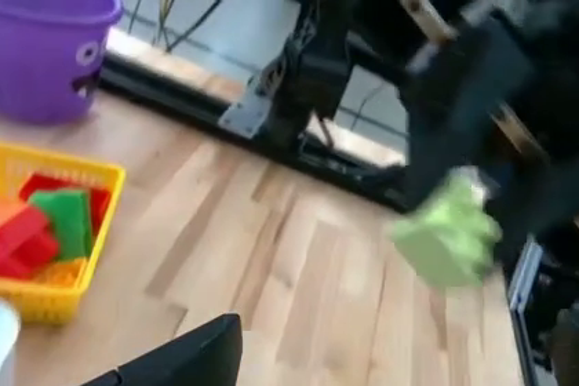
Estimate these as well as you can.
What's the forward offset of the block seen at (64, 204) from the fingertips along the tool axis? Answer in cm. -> 24.6 cm from the fingertips.
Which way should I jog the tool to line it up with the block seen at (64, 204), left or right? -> Left, that's it.
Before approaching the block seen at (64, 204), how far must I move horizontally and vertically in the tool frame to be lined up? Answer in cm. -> Move 24.2 cm left and 2.9 cm down.
